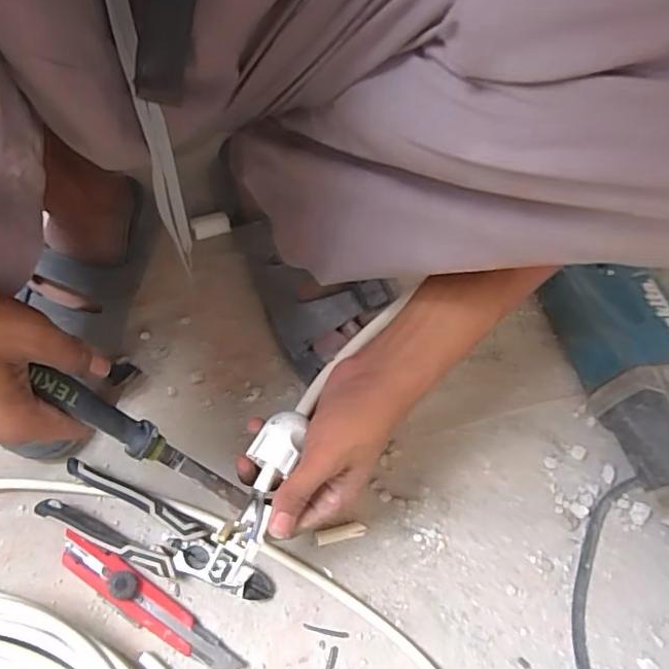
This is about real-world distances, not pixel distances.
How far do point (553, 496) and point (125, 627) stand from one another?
14.46 inches

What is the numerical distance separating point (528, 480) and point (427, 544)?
0.106 meters

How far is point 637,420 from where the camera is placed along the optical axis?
491mm

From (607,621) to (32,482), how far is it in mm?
474

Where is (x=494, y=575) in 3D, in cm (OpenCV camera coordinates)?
(12.6, 19.7, 46.4)

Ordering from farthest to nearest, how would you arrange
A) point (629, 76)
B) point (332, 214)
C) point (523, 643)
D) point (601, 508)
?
point (601, 508) → point (523, 643) → point (332, 214) → point (629, 76)

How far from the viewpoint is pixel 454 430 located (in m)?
0.517

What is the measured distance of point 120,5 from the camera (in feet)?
0.989

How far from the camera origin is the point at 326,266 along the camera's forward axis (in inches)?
16.06

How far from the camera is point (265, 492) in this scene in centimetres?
36.2

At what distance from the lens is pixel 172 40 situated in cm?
27.3

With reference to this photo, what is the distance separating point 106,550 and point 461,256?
1.076 feet

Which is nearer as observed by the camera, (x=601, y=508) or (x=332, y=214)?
(x=332, y=214)

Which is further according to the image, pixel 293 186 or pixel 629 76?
pixel 293 186

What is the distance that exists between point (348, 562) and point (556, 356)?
0.275 meters

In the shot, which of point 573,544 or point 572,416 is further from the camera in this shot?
point 572,416

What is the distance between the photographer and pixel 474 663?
1.407ft

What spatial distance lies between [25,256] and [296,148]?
7.64 inches

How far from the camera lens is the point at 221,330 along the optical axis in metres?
0.524

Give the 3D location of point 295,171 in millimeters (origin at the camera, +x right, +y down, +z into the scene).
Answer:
(-31, -106, 415)

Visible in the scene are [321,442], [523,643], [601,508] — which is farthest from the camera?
[601,508]

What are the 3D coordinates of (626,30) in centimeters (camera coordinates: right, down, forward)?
(6.5, -6.9, 16.4)

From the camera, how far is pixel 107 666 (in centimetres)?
34.2
